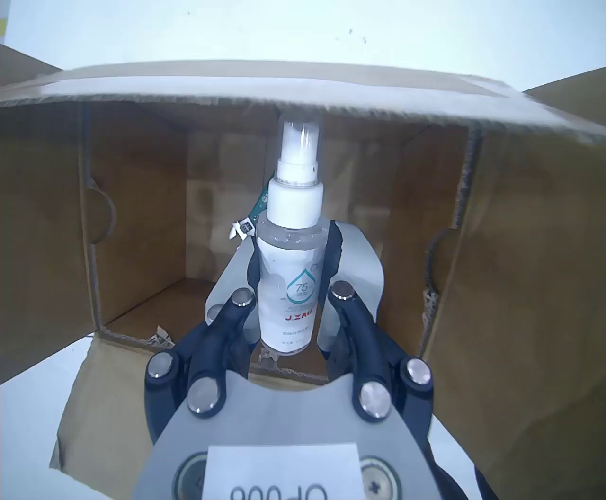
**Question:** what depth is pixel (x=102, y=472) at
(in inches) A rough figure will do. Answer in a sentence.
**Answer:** Relative to the camera, pixel (x=102, y=472) sits at a depth of 6 inches.

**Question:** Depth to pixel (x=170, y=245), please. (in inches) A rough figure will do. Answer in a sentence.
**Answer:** Measured from the camera, pixel (x=170, y=245) is 13 inches away.

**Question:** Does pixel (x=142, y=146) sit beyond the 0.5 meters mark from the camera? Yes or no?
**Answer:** no

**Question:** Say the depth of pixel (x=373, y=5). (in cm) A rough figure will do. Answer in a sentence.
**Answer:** The camera sees pixel (x=373, y=5) at a depth of 25 centimeters.

